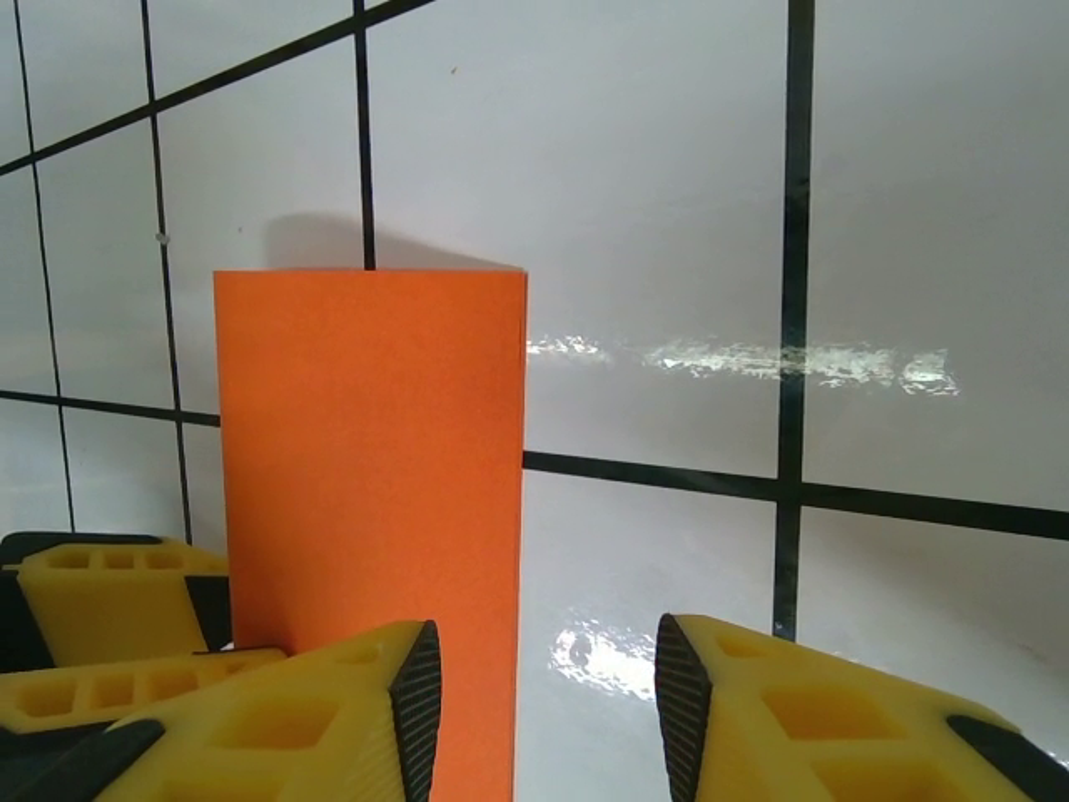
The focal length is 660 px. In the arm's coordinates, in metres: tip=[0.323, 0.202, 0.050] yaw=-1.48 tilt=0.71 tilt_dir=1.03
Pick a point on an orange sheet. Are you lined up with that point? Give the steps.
Orange sheet: at (373, 385)
Where the gripper would land if lowered vertically: (666, 575)
Error right in the picture ≈ -0.068 m
Error up in the picture ≈ 0.036 m
Picture right, in the arm's axes = (cos(yaw), sin(yaw)) = (cos(-1.48), sin(-1.48)) = (0.091, -0.996)
Picture up, in the arm's axes = (-sin(yaw), cos(yaw)) = (0.996, 0.091)
Move = error right × picture right + error up × picture up = -0.068 × (0.091, -0.996) + 0.036 × (0.996, 0.091) = (0.030, 0.071) m
New position = tip + move = (0.323, 0.202) + (0.030, 0.071) = (0.353, 0.273) m
Length of the move = √(0.030² + 0.071²) = 0.077 m
Lined up (within 0.02 m)? 0.077 ≥ 0.02, so no
